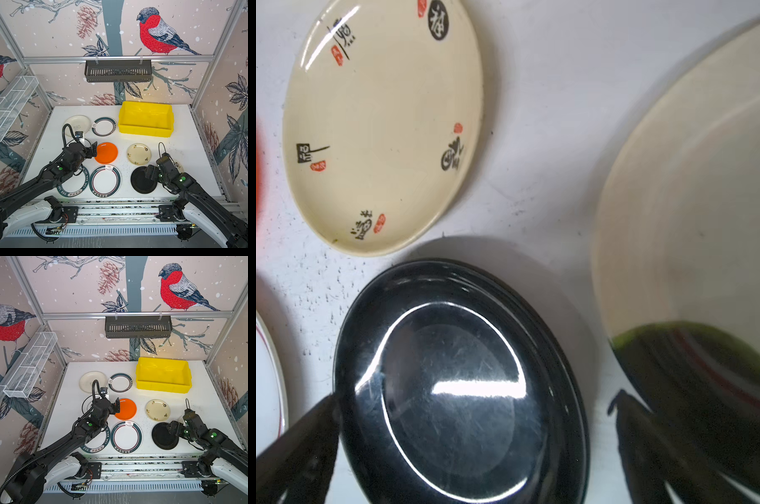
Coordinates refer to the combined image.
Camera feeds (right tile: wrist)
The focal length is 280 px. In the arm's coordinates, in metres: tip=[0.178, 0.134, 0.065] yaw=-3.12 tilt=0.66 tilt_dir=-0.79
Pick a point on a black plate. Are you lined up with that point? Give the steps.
Black plate: pixel (461, 384)
Spot straight below the gripper: (520, 361)
Offset right in the picture ≈ -0.034 m
Offset up in the picture ≈ -0.017 m
Picture right, in the arm's axes = (cos(yaw), sin(yaw)) = (cos(-3.12), sin(-3.12)) = (-1.000, -0.022)
Picture up, in the arm's axes = (-sin(yaw), cos(yaw)) = (0.022, -1.000)
Move = offset right × picture right + offset up × picture up = -0.034 × (-1.000, -0.022) + (-0.017) × (0.022, -1.000) = (0.034, 0.018) m
Goal = tip + move = (0.178, 0.134) + (0.034, 0.018) = (0.212, 0.152) m
Distance to move = √(0.034² + 0.018²) = 0.038 m
Lined up (within 0.02 m)? 0.038 ≥ 0.02, so no
